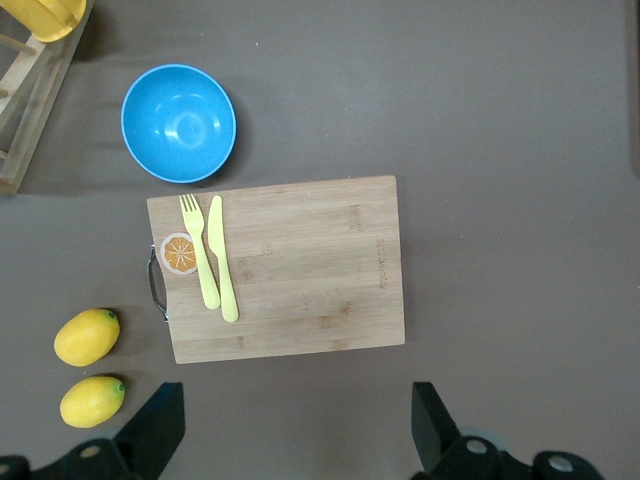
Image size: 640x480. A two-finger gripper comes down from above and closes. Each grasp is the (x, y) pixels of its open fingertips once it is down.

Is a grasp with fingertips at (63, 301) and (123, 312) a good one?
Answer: No

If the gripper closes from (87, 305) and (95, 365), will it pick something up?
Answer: Yes

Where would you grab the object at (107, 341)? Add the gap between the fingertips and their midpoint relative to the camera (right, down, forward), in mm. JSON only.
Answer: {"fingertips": [[69, 310], [111, 359]], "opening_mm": 86, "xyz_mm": [-318, 125, 526]}

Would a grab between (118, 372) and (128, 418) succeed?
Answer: No

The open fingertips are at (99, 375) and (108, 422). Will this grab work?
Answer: Yes

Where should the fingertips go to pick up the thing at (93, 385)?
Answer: [[71, 378], [119, 418]]

